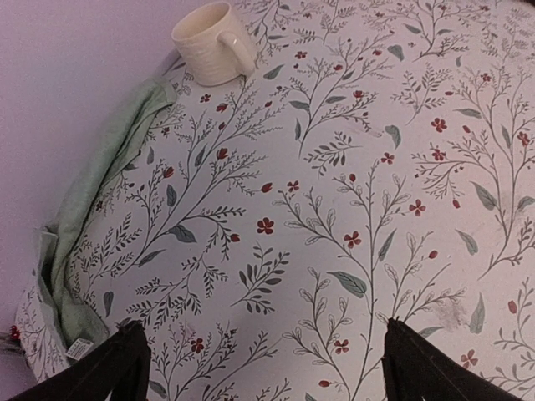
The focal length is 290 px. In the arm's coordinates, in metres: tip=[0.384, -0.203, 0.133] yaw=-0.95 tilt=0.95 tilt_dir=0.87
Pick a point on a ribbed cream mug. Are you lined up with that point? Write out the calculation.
Ribbed cream mug: pixel (216, 48)
Spot straight below the gripper: (320, 333)
Error right in the image ≈ -0.087 m
Error up in the image ≈ 0.308 m
Image right, in the arm's axes = (cos(yaw), sin(yaw)) = (cos(-0.95), sin(-0.95)) = (0.582, -0.813)
Image up, in the arm's axes = (-sin(yaw), cos(yaw)) = (0.813, 0.582)
Move = error right · image right + error up · image up = -0.087 · (0.582, -0.813) + 0.308 · (0.813, 0.582) = (0.200, 0.250) m
Target = tip + move = (0.384, -0.203) + (0.200, 0.250) = (0.584, 0.047) m
Distance to move = √(0.200² + 0.250²) = 0.320 m
Lined up (within 0.02 m)? 0.320 ≥ 0.02, so no
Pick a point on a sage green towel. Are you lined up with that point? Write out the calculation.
Sage green towel: pixel (127, 125)
Spot straight below the gripper: (320, 333)
Error right in the image ≈ -0.246 m
Error up in the image ≈ 0.262 m
Image right, in the arm's axes = (cos(yaw), sin(yaw)) = (cos(-0.95), sin(-0.95)) = (0.582, -0.813)
Image up, in the arm's axes = (-sin(yaw), cos(yaw)) = (0.813, 0.582)
Move = error right · image right + error up · image up = -0.246 · (0.582, -0.813) + 0.262 · (0.813, 0.582) = (0.070, 0.352) m
Target = tip + move = (0.384, -0.203) + (0.070, 0.352) = (0.454, 0.149) m
Distance to move = √(0.070² + 0.352²) = 0.359 m
Lined up (within 0.02 m)? 0.359 ≥ 0.02, so no
